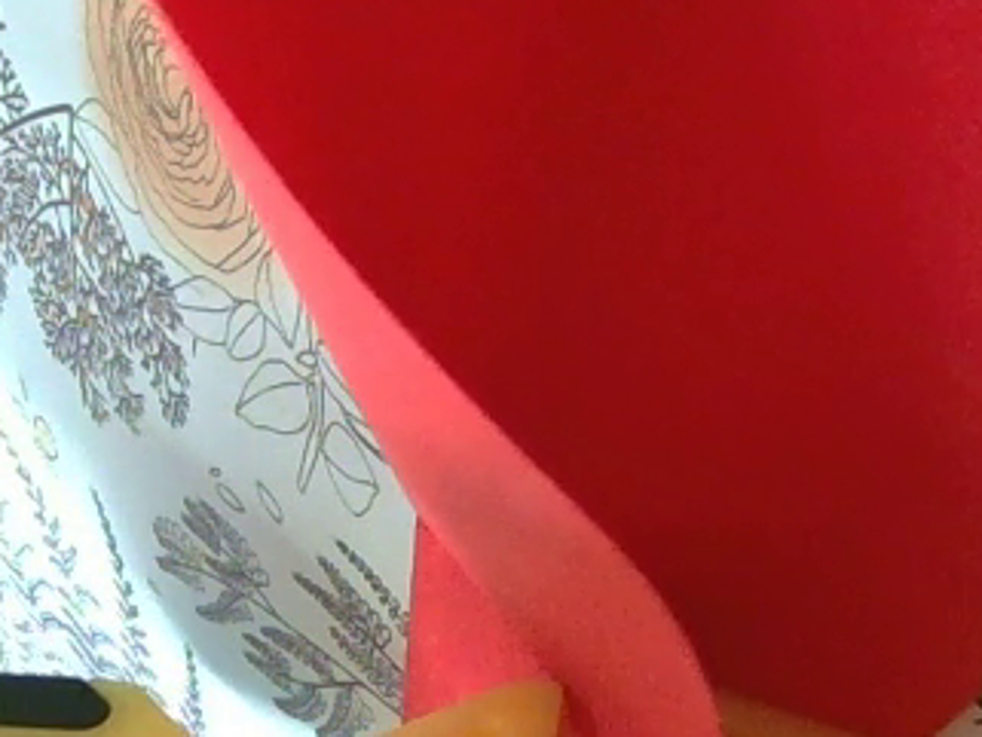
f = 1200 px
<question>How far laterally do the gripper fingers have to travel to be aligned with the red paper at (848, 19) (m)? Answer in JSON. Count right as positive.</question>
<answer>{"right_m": 0.012}</answer>
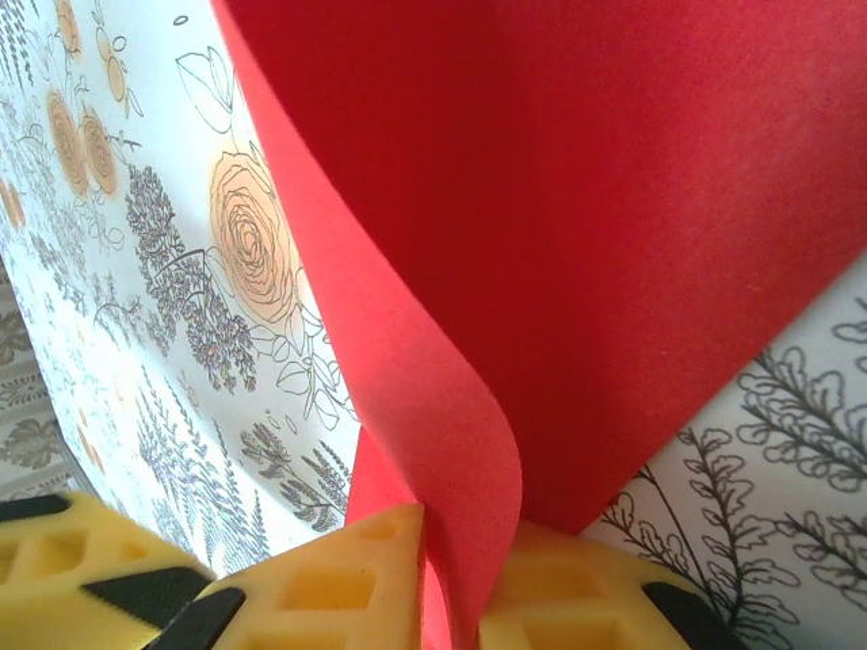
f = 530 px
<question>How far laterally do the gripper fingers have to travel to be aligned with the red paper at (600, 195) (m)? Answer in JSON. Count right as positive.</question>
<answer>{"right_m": 0.017}</answer>
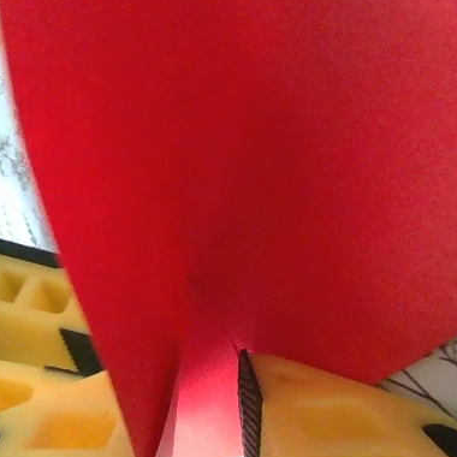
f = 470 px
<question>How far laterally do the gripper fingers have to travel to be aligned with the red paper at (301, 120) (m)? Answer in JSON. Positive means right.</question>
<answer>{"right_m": 0.014}</answer>
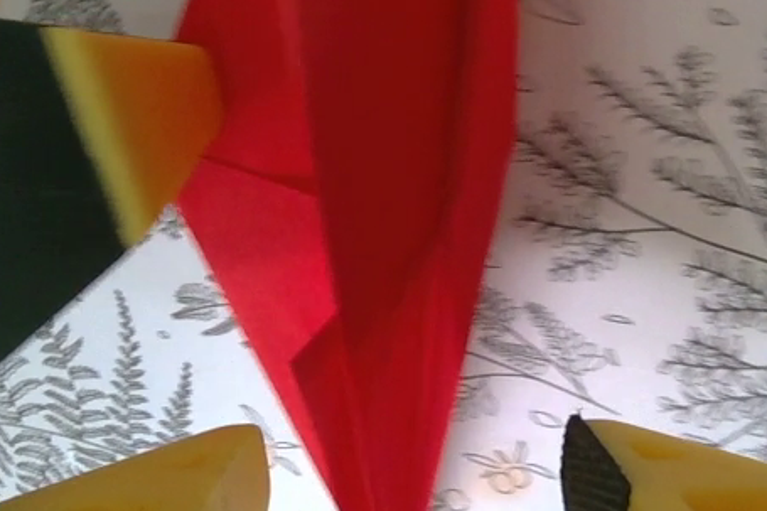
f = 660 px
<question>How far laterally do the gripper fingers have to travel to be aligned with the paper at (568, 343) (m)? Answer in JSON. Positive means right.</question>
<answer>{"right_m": 0.032}</answer>
